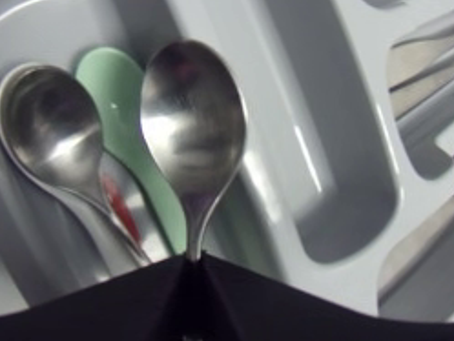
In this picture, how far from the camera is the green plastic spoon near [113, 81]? Its depth is about 12.4 centimetres.
